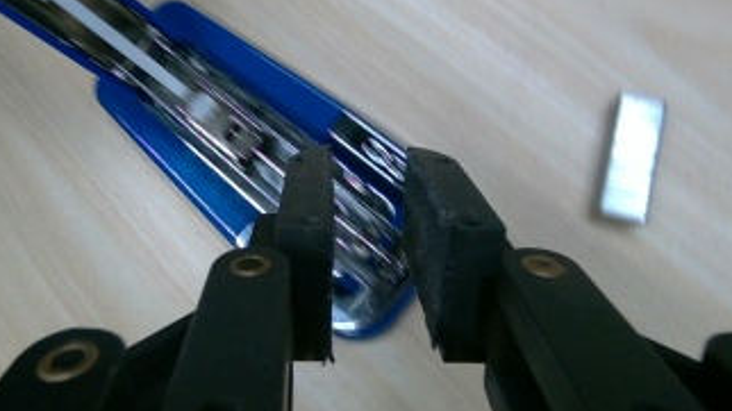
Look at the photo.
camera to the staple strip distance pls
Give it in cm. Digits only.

14.0

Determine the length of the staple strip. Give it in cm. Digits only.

3.8

